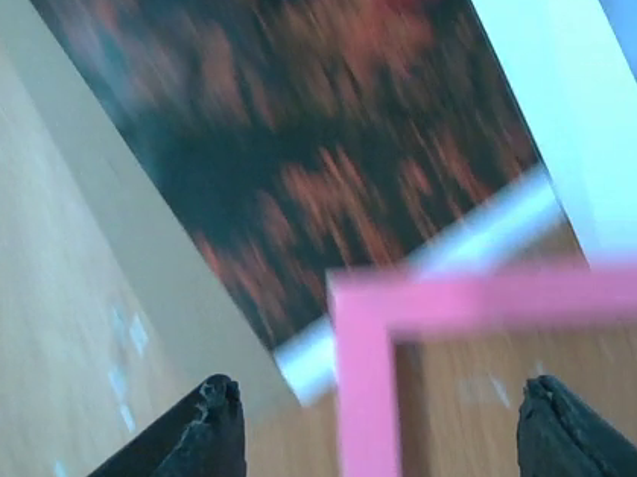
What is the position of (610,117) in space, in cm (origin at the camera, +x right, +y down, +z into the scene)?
(12.0, -4.9, 23.1)

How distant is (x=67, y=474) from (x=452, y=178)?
0.612 feet

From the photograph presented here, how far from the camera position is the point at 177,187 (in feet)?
0.781

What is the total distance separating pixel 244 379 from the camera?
0.777 feet

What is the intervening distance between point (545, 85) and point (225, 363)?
16.9 cm

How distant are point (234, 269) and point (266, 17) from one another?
10.2 centimetres

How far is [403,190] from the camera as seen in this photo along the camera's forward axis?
23.4cm

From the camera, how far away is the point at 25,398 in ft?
0.792

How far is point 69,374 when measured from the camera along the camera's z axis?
240mm

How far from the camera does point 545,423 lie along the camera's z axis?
8.0 centimetres

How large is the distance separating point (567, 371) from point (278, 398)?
0.375 ft

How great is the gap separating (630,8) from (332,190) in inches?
5.78

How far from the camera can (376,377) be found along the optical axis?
22.3 centimetres

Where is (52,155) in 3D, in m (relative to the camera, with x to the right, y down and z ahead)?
(-0.104, -0.033, 0.241)

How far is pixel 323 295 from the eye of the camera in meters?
0.234

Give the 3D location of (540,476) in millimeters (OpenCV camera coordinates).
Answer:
(31, 33, 83)

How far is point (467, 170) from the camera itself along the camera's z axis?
9.16 inches

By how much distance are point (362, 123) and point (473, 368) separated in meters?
0.106
